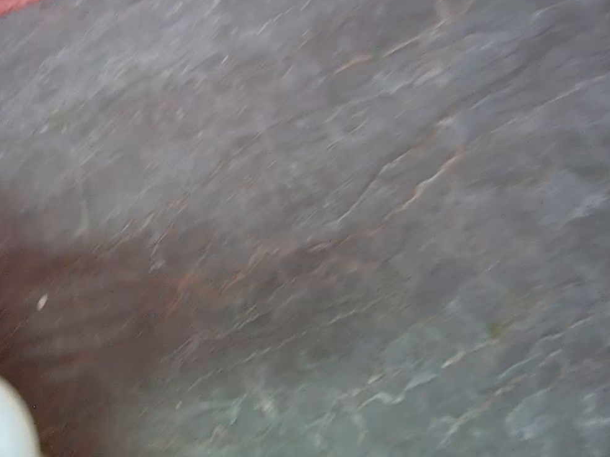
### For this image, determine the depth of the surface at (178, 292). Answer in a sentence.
In this image, the depth of the surface at (178, 292) is roughly 23.9 cm.

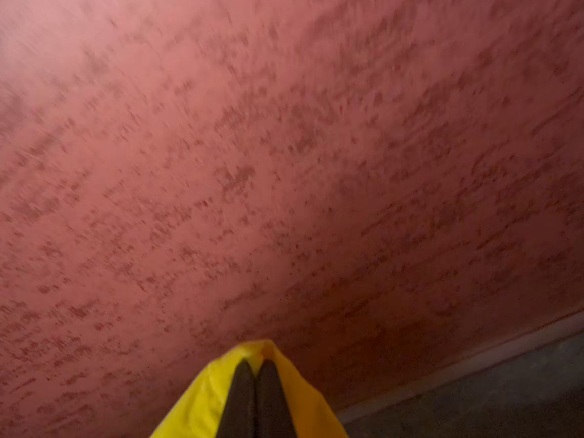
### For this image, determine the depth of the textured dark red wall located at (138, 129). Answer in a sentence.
In this image, the depth of the textured dark red wall located at (138, 129) is roughly 30.4 cm.

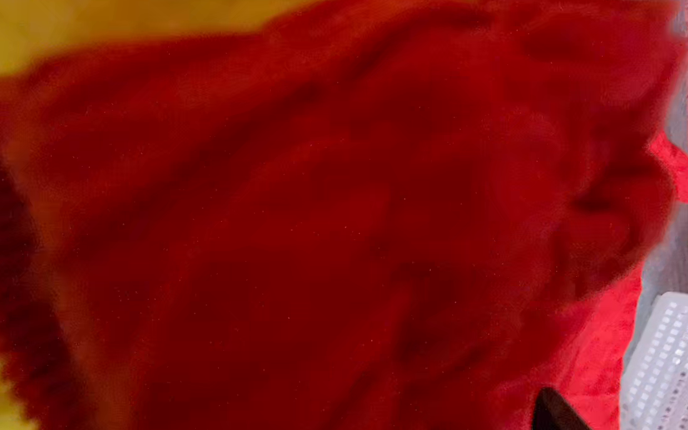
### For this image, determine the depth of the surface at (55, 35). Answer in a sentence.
In this image, the depth of the surface at (55, 35) is roughly 7.8 cm.

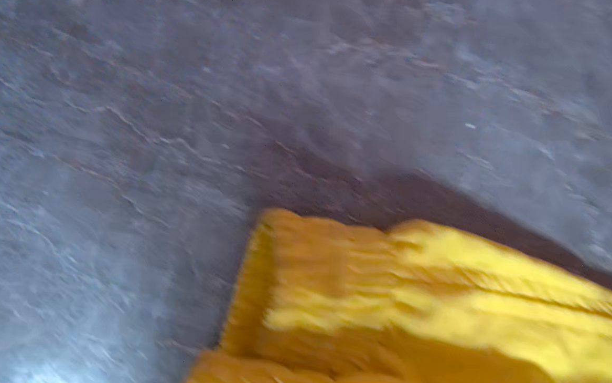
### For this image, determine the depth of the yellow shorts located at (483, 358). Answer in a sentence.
In this image, the depth of the yellow shorts located at (483, 358) is roughly 15.9 cm.

